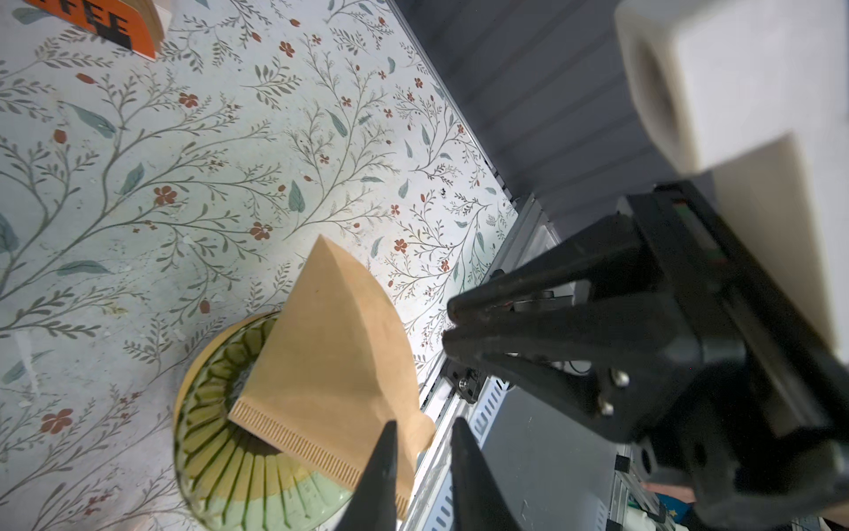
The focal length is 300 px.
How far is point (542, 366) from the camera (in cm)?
12.8
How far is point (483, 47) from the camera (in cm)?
50.1
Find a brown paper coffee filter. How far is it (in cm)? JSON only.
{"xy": [331, 380], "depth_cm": 12.7}
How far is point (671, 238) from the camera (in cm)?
10.2
